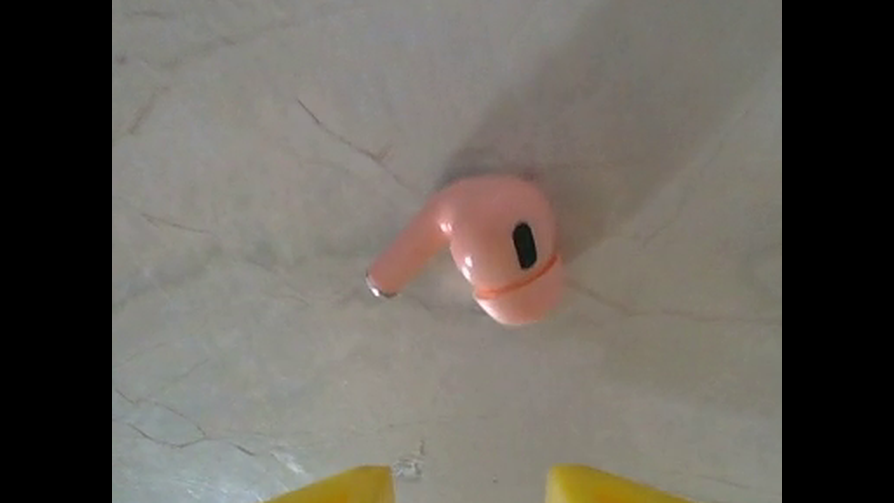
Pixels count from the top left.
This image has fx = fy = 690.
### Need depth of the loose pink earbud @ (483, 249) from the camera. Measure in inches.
about 3.8 in

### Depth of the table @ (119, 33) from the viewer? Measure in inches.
about 4.5 in

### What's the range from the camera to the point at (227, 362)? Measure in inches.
about 5.4 in

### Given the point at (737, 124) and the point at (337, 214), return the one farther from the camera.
the point at (337, 214)

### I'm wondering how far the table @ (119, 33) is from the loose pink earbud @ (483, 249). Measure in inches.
about 2.8 in

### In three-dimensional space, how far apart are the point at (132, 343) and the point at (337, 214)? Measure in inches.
about 2.5 in

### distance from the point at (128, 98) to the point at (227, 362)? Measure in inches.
about 2.1 in

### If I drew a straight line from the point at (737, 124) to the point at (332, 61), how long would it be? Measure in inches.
about 2.3 in

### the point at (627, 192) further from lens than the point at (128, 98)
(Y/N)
N

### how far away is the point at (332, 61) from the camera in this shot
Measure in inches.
about 4.0 in

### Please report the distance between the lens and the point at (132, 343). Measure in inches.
about 5.7 in

